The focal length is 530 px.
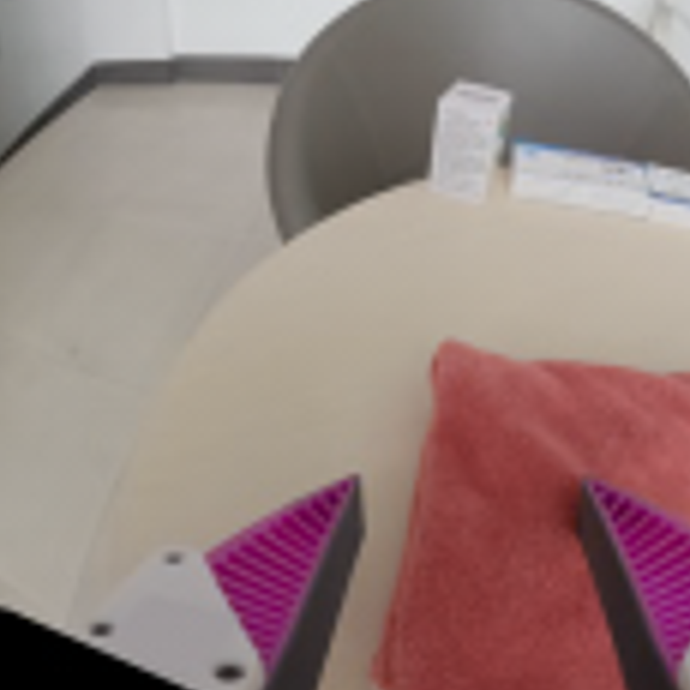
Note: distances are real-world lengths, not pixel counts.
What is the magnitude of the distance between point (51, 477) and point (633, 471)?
1.24 meters

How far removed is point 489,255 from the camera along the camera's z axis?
12.74 inches

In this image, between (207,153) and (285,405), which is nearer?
(285,405)

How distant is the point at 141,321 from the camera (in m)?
1.35

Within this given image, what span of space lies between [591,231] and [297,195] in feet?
1.70

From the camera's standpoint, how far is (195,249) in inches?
59.91

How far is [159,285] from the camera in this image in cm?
143.3

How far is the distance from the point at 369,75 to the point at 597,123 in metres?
0.44

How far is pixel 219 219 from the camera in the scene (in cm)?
160.5

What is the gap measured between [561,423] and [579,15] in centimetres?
91.4

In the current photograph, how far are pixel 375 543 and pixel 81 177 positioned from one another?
210.6cm

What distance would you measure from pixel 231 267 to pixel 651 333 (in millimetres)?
1313

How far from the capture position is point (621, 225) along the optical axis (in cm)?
34.0

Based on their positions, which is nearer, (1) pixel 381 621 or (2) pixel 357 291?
(1) pixel 381 621

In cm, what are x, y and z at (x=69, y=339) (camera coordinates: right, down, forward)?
(-78.7, 0.7, 132.1)

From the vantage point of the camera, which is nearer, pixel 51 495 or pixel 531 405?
pixel 531 405

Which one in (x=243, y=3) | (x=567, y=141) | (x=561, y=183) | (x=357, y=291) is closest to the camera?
(x=357, y=291)

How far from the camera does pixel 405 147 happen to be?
0.91 metres

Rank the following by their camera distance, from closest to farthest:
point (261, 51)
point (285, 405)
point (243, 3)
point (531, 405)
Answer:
point (531, 405), point (285, 405), point (243, 3), point (261, 51)

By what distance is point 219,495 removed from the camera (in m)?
0.23

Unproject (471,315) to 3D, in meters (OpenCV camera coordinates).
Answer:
(0.071, -0.017, 0.293)

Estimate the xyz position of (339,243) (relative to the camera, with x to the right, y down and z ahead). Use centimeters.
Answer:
(-0.5, -6.5, 33.7)

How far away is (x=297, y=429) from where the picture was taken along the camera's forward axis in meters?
0.25
